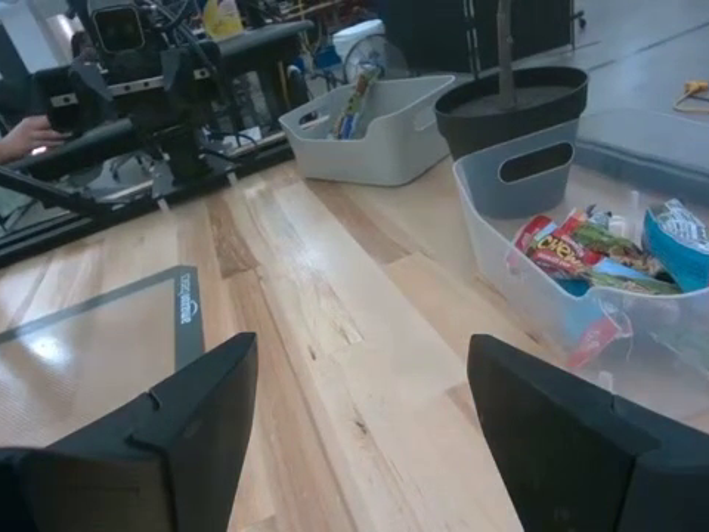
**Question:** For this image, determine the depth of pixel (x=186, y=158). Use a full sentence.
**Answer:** Relative to the camera, pixel (x=186, y=158) sits at a depth of 685 millimetres.

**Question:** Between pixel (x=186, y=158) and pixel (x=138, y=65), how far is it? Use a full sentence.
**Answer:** The 3D distance between pixel (x=138, y=65) and pixel (x=186, y=158) comes to 199 millimetres.

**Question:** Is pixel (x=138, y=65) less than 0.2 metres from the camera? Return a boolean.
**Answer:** False

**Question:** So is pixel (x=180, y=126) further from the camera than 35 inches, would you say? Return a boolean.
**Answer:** False

